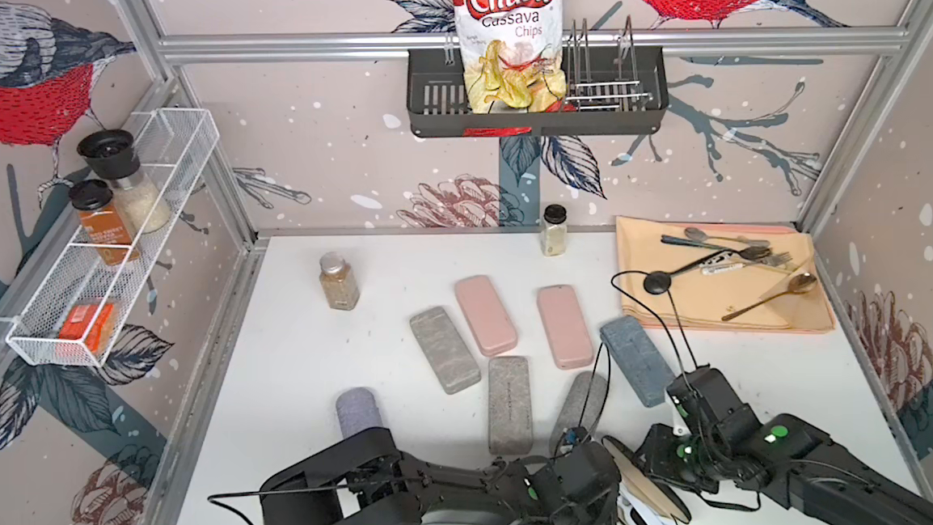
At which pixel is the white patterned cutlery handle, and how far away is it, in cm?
(722, 263), 116.4 cm
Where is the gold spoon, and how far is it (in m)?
(804, 281), 1.115 m
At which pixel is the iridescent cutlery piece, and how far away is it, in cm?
(664, 236), 121.6 cm
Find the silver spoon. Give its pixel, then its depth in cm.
(694, 231), 121.4 cm
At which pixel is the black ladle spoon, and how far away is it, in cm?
(657, 281), 113.4 cm
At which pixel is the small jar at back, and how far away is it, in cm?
(556, 235), 114.8 cm
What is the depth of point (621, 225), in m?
1.216
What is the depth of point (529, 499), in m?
0.650
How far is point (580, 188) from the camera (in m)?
1.232
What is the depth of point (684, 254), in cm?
117.9
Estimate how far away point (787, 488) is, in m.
0.566
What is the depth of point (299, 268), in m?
1.198
